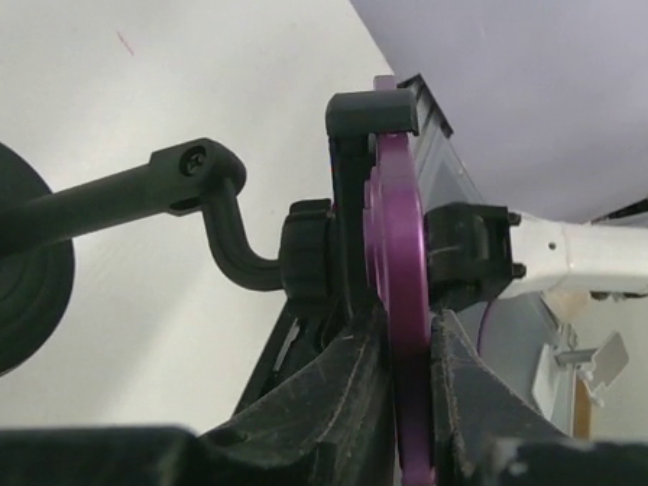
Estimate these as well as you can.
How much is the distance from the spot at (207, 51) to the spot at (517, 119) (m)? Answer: Around 0.431 meters
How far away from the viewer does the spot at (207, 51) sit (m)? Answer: Around 0.508 meters
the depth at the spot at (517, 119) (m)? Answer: Around 0.778 meters
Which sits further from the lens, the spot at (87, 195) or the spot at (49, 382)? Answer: The spot at (49, 382)
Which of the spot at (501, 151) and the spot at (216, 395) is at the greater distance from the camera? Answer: The spot at (501, 151)
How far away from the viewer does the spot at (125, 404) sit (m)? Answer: Around 0.391 meters
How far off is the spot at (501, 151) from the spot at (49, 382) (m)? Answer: Around 0.628 meters
